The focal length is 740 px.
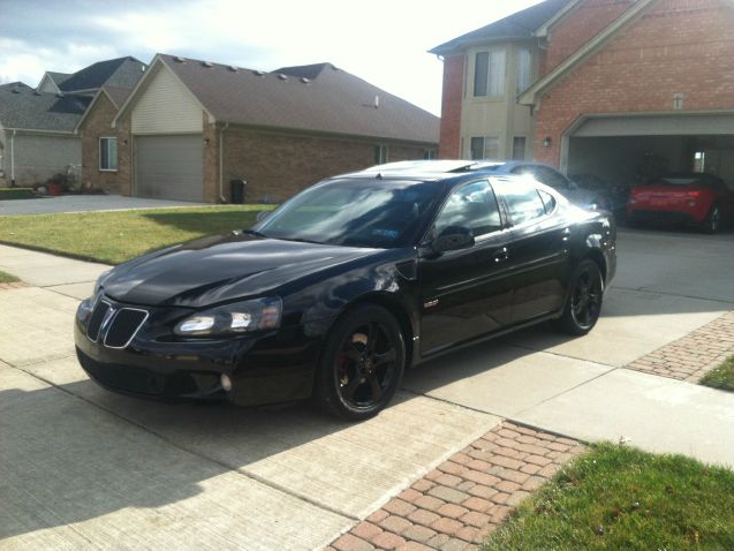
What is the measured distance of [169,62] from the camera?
2826 centimetres

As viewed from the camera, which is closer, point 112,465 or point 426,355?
point 112,465

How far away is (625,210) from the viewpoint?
19.6 m

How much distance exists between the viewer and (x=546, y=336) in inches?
274

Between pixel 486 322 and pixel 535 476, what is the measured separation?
1.89 meters

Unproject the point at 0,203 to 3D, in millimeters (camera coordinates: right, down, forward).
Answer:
(-12710, -2498, 25589)

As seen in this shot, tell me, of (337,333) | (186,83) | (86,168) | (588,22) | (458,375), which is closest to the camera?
(337,333)

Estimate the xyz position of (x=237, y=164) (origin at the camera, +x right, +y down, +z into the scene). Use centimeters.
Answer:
(-483, -416, 2760)

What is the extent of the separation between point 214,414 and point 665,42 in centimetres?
1608

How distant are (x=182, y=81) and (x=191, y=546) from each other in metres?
26.4

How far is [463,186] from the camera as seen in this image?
5.71m

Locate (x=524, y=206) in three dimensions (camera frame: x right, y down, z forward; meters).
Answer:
(1.34, -0.58, 6.28)

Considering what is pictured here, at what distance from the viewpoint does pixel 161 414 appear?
475 centimetres

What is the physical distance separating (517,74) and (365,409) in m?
20.2

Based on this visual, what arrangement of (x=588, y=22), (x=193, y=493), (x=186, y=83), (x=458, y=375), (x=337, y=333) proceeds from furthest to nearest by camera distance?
(x=186, y=83) > (x=588, y=22) > (x=458, y=375) > (x=337, y=333) > (x=193, y=493)

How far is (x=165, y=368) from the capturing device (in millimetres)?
4134

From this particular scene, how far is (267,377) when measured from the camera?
421 cm

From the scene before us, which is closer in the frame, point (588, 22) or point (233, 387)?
point (233, 387)

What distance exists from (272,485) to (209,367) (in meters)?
0.75

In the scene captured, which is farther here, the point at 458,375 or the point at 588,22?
the point at 588,22

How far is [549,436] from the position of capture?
14.6 ft

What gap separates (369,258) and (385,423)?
1.06 meters

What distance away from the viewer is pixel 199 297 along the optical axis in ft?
14.0
